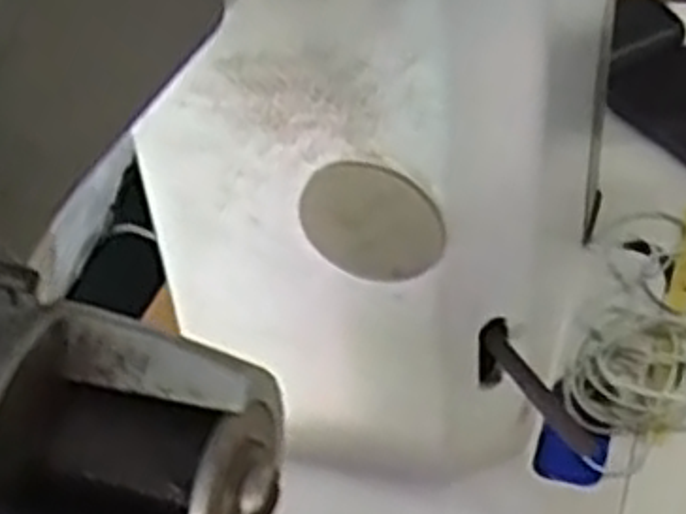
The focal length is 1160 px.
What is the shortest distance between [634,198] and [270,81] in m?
0.29

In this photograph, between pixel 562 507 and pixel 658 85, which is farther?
pixel 658 85

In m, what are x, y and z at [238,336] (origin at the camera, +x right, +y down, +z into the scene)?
(-0.038, 0.029, 0.433)

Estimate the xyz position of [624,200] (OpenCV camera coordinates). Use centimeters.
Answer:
(14.4, -2.9, 58.3)

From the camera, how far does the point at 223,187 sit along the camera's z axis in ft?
1.25

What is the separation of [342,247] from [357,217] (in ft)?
0.05

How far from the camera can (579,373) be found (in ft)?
1.60

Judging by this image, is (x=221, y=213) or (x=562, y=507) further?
(x=562, y=507)

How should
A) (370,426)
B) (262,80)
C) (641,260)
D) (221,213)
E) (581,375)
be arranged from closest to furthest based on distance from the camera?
(262,80), (221,213), (370,426), (581,375), (641,260)

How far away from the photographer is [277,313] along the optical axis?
1.365 feet

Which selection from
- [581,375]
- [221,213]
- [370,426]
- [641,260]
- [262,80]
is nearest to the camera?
[262,80]

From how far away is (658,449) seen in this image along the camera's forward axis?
45.5 cm

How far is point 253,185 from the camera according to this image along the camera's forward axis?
0.37 meters

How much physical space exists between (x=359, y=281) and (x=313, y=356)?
0.165ft

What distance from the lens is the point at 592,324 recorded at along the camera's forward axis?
1.670 feet

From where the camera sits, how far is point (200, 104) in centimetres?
35.9

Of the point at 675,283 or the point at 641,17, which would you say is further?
the point at 641,17

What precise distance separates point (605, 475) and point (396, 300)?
0.13 meters

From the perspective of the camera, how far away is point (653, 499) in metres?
0.44

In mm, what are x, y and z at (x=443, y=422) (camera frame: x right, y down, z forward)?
(38, 62, 434)

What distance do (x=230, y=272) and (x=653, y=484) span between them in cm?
18.2

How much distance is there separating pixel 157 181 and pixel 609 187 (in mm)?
287

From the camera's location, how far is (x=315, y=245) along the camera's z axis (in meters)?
0.38
